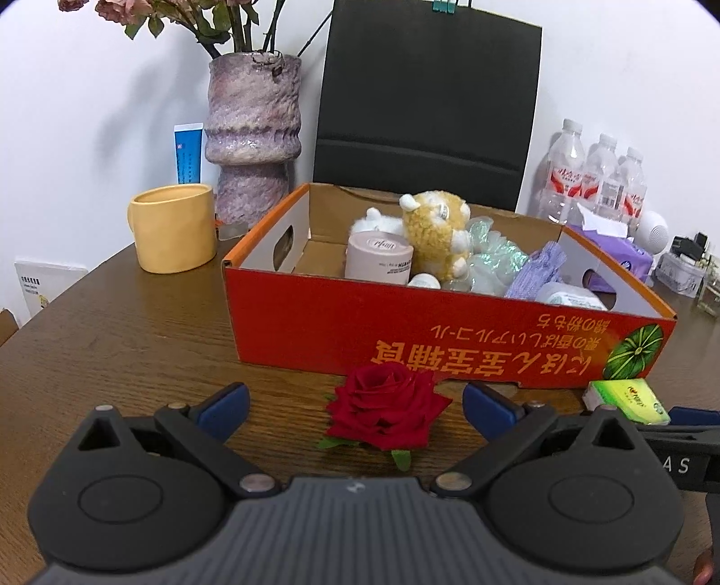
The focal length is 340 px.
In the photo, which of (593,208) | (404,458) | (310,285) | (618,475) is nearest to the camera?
(618,475)

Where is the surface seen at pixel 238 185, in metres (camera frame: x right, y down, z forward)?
(-0.154, -0.153, 0.402)

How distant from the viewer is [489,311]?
0.569 feet

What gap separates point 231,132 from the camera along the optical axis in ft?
1.152

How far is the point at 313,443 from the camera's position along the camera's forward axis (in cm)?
16.3

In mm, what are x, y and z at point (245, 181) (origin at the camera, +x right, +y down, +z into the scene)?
(-145, -157, 401)

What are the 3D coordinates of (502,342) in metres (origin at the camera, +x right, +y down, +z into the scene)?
(0.086, 0.024, 0.186)

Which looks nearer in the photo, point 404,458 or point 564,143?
point 404,458

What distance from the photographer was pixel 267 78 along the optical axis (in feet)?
1.075

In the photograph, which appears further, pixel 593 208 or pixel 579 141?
pixel 593 208

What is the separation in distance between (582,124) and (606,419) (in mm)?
554

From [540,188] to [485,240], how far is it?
0.816 ft

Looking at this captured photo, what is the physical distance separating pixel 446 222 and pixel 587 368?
154 millimetres

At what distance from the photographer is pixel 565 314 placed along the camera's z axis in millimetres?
171

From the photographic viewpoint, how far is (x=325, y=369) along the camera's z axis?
206 millimetres

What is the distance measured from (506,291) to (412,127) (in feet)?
0.697

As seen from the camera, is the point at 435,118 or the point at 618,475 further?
the point at 435,118

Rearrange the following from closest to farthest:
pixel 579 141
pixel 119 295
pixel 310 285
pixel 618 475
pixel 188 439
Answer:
pixel 618 475 < pixel 188 439 < pixel 310 285 < pixel 119 295 < pixel 579 141

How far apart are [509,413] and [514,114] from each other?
0.363 meters

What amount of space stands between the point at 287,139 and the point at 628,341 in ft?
1.387

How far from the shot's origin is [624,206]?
1.351 feet

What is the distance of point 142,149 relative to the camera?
482 mm

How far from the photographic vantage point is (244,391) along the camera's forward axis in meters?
0.133
